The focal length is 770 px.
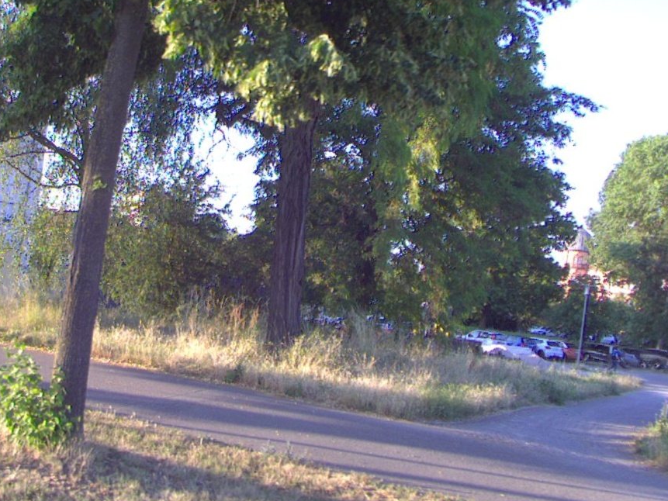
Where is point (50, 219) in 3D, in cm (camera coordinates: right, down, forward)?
(-836, -94, 2169)

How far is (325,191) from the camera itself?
2078 cm

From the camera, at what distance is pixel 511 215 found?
2286 cm

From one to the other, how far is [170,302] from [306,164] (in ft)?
32.1

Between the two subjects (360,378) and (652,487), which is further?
(360,378)

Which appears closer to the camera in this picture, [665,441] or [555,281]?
[665,441]

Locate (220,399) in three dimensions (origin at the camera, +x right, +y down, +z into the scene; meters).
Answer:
(-1.53, 1.94, 10.19)

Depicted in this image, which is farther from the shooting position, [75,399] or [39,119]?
[39,119]

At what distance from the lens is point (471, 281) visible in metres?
23.1

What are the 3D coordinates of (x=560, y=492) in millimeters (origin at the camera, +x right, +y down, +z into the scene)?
(2238, 2354, 8056)

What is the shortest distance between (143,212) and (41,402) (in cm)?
1795

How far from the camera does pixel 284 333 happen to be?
15.8m

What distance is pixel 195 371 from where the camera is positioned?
12.2 metres

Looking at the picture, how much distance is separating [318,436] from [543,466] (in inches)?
103

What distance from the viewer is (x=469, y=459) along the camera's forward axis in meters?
9.00

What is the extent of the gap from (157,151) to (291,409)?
10300mm

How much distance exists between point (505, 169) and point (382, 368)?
713 centimetres

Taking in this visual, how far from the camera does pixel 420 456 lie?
8.61 meters

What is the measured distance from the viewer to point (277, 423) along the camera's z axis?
9282mm

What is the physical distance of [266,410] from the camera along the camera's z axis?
996 centimetres

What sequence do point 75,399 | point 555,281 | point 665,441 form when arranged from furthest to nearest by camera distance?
point 555,281
point 665,441
point 75,399

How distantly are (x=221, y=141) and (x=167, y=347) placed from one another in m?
7.45

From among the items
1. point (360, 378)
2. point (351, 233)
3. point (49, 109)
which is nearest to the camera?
point (49, 109)
